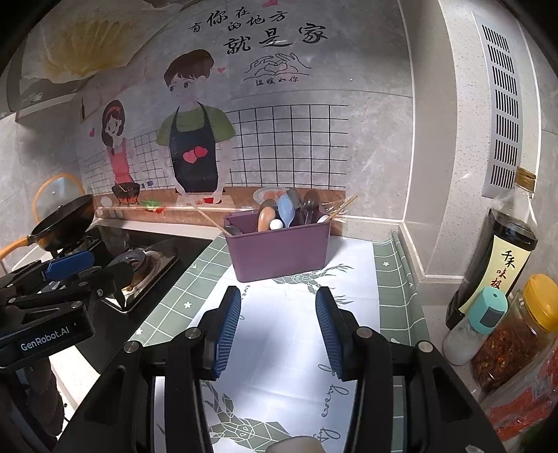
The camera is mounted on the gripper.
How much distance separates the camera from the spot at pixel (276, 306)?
13.5 inches
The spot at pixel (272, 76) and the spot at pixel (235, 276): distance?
17.0 inches
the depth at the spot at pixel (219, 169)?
20.5 inches
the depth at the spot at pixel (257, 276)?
15.5 inches
